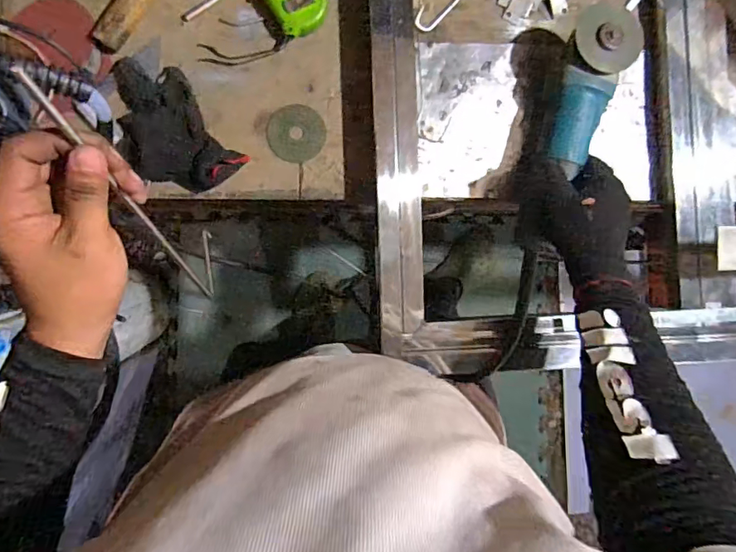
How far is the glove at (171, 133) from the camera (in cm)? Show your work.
Endpoints: (116, 61), (214, 188)
Physical span ≈ 18.9 cm
Span in the image = √((214 - 116)² + (188 - 61)²) = 160 px
Focal length ≈ 510 px
Depth = focal length · physical span / span in the image = 510 · 18.9 / 160 = 60.2 cm
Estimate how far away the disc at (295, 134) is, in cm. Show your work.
Endpoints: (265, 133), (326, 133)
Physical span ≈ 7.4 cm
Span in the image = 326 - 265 = 61 px
Depth = focal length · physical span / span in the image = 510 · 7.4 / 61 = 61.9 cm
